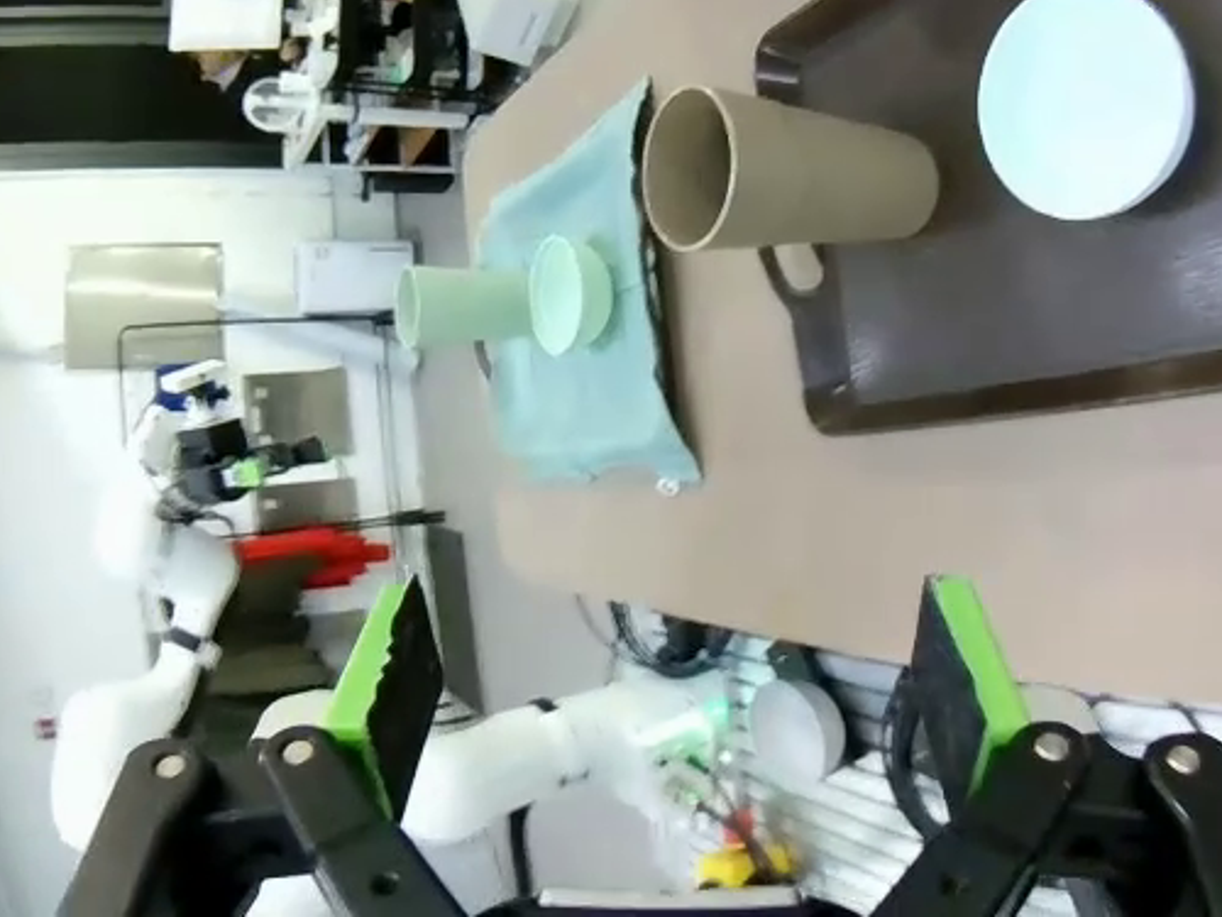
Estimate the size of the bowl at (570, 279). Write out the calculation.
True size ≈ 10.1 cm
Opposite edges: (570, 240), (570, 350)
Apparent size = 350 − 240 = 110 px
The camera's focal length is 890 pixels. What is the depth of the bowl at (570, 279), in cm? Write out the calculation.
Depth = focal length × true size ÷ apparent size = 890 × 10.1 ÷ 110 = 81.7 cm
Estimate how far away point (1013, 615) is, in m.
0.480
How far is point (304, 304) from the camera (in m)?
3.985
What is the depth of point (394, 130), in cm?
361.1
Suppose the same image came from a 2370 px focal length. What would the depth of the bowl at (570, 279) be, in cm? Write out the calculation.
Depth = focal length × true size ÷ apparent size = 2370 × 10.1 ÷ 110 = 217.6 cm
